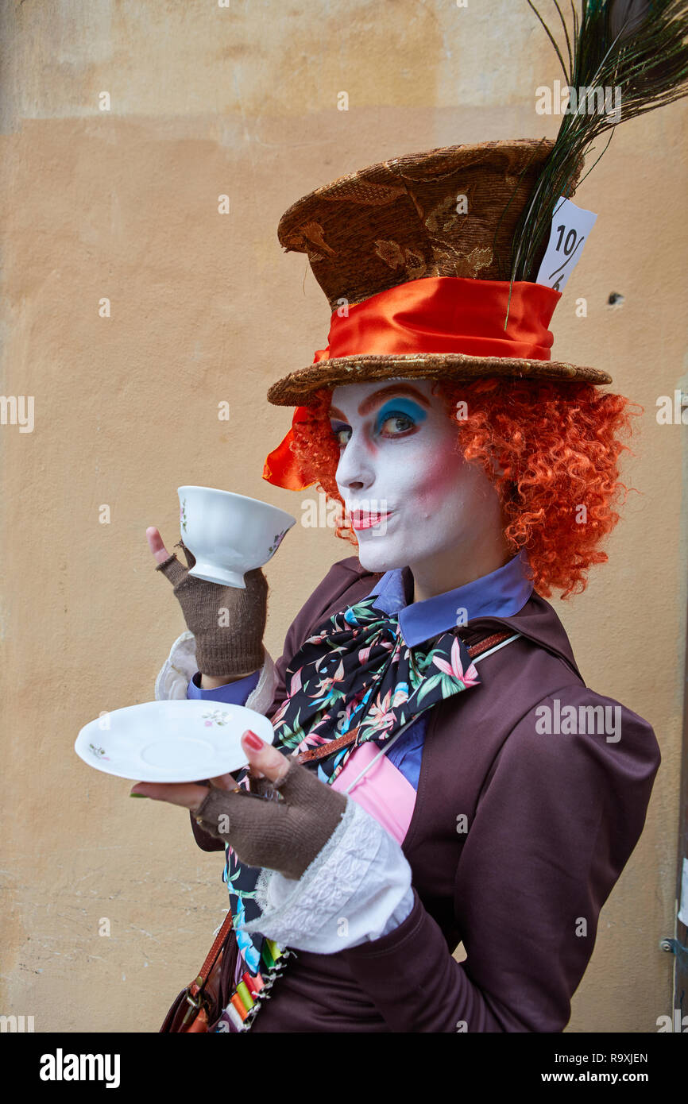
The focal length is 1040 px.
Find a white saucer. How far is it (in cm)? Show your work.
Position in the image: (172, 741)
Endpoints: (74, 747), (273, 732)
Size in the image = sqrt((273 - 74)^2 + (747 - 732)^2) = 200 px
Physical size ≈ 17.1 cm
Depth = focal length * physical size / size in the image = 1040 * 17.1 / 200 = 88.9 cm
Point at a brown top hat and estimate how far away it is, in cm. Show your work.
Position in the image: (427, 272)
Endpoints: (268, 394), (579, 175)
Size in the image = sqrt((579 - 268)^2 + (394 - 175)^2) = 380 px
Physical size ≈ 34.3 cm
Depth = focal length * physical size / size in the image = 1040 * 34.3 / 380 = 93.9 cm
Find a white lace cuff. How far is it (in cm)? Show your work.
Position in the image: (338, 891)
Endpoints: (249, 933), (402, 851)
Size in the image = sqrt((402 - 249)^2 + (933 - 851)^2) = 174 px
Physical size ≈ 13.3 cm
Depth = focal length * physical size / size in the image = 1040 * 13.3 / 174 = 79.5 cm
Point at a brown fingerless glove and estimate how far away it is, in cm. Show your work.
Position in the image: (275, 821)
Endpoints: (201, 827), (342, 815)
Size in the image = sqrt((342 - 201)^2 + (827 - 815)^2) = 142 px
Physical size ≈ 10.7 cm
Depth = focal length * physical size / size in the image = 1040 * 10.7 / 142 = 78.4 cm
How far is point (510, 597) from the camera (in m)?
0.991
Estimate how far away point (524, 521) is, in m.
0.963
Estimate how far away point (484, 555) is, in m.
0.998
